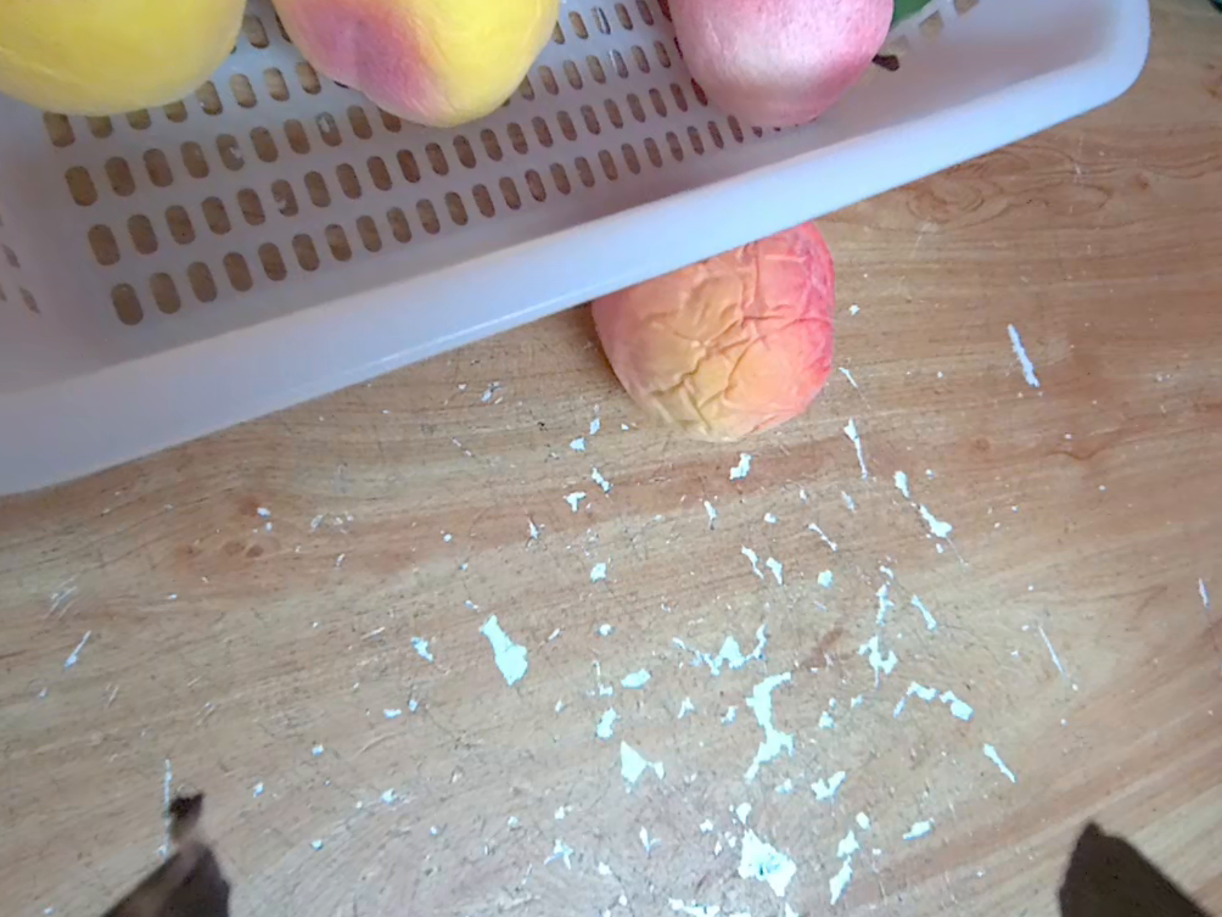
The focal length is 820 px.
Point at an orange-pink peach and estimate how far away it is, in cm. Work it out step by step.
Position in the image: (715, 336)
Opposite edges: (623, 385), (831, 310)
Apparent size = sqrt((831 - 623)**2 + (385 - 310)**2) = 221 px
Physical size ~ 6.3 cm
Distance = focal length * physical size / apparent size = 820 * 6.3 / 221 = 23.4 cm
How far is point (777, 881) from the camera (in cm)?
27.0
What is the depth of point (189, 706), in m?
0.212
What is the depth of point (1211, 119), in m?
0.450
